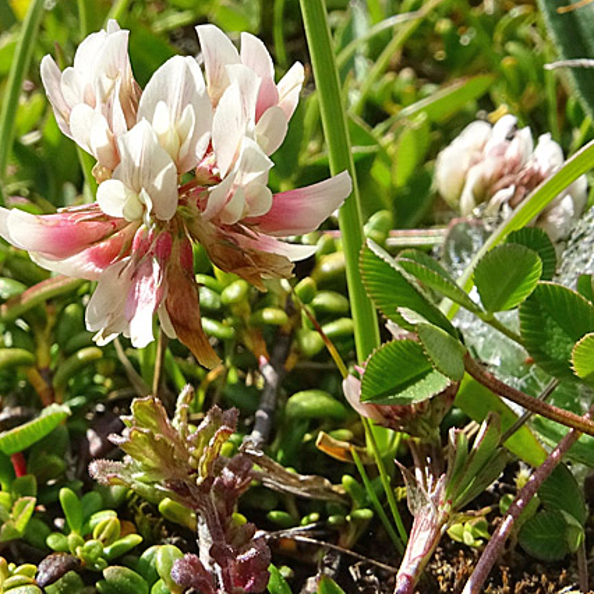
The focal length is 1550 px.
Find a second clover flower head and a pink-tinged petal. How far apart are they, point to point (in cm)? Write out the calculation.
Second clover flower head: pixel (170, 183), depth ≈ 9.3 cm
Pink-tinged petal: pixel (52, 230), depth ≈ 9.5 cm
Offset across the image ≈ 0.8 cm
Depth offset = 9.5 - 9.3 = 0.2 cm
Total distance = √(offset across the image² + depth offset²) = √(0.8² + 0.2²) = 0.8 cm
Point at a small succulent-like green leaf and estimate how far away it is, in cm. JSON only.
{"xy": [25, 432], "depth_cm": 11.0}
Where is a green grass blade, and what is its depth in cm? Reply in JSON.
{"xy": [24, 62], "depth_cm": 12.6}
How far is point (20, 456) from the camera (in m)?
0.113
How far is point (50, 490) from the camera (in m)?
0.114
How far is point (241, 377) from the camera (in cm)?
12.2
